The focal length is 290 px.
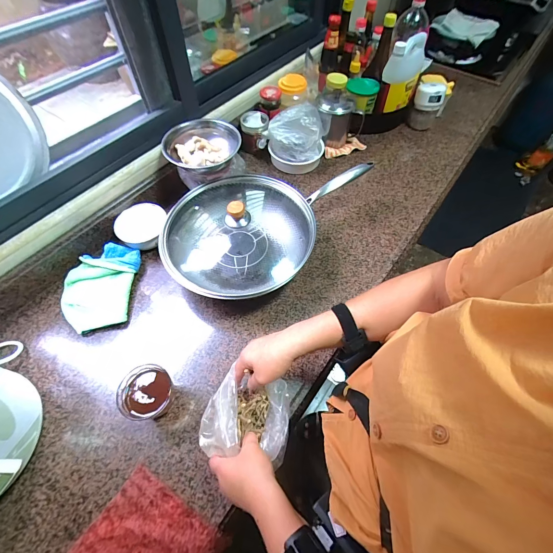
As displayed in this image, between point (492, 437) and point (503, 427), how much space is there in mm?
10

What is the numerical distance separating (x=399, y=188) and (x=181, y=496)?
35.66 inches

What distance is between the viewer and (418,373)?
0.811 feet

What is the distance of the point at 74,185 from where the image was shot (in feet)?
2.36

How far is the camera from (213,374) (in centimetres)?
57.8

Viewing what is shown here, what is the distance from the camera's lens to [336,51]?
999 mm

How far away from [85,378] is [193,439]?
0.25 m

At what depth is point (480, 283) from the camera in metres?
0.30

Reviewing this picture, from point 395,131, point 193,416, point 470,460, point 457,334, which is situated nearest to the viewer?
point 470,460

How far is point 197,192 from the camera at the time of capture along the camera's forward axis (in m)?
0.71

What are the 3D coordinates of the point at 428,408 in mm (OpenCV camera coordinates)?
(115, 100, 223)

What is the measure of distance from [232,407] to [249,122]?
31.69 inches

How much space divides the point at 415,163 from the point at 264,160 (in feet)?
1.59

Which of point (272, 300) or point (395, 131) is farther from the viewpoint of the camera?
point (395, 131)

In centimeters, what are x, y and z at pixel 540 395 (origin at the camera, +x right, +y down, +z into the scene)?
(15.7, 7.1, 17.6)

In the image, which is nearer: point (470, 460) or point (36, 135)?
point (470, 460)

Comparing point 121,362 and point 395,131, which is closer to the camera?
point 121,362

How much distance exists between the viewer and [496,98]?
4.012ft

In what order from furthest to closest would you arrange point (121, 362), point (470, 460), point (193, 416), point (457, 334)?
1. point (121, 362)
2. point (193, 416)
3. point (457, 334)
4. point (470, 460)

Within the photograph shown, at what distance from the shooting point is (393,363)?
0.901ft

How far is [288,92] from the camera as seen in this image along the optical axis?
36.67 inches

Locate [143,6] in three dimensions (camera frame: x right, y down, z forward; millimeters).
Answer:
(-268, -542, 591)

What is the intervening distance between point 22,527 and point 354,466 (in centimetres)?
52.8
